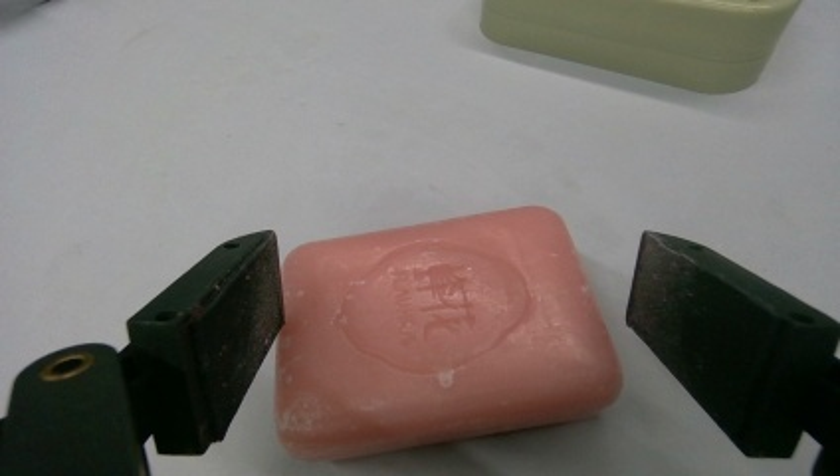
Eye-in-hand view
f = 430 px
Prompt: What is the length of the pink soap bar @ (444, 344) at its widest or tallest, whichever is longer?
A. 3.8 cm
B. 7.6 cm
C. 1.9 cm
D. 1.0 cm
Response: B. 7.6 cm

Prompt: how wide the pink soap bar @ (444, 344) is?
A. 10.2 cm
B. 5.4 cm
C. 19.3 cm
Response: B. 5.4 cm

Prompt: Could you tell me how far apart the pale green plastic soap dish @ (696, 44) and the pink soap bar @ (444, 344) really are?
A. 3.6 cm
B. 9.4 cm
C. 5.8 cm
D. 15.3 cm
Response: D. 15.3 cm

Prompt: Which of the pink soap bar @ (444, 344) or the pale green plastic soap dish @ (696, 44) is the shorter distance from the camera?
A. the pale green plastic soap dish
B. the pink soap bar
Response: B. the pink soap bar

